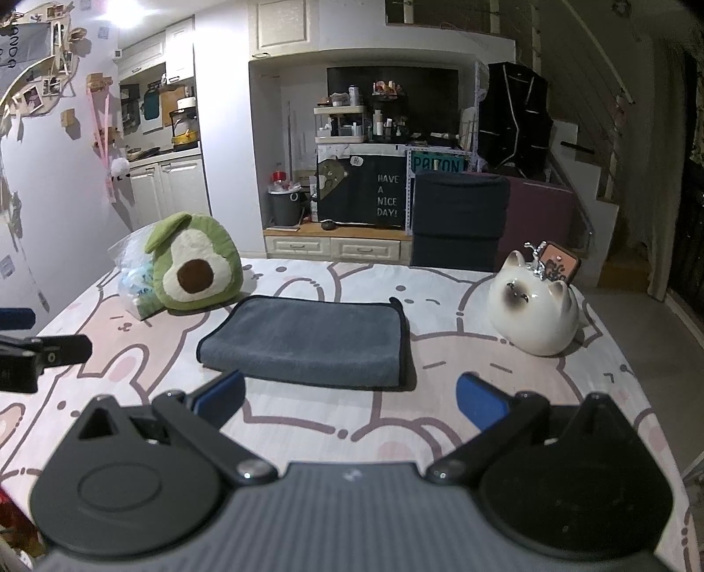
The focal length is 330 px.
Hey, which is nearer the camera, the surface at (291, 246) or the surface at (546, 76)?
The surface at (546, 76)
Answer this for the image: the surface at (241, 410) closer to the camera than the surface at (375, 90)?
Yes
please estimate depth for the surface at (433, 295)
Approx. 0.60m
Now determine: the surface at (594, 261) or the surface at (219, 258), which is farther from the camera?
The surface at (594, 261)
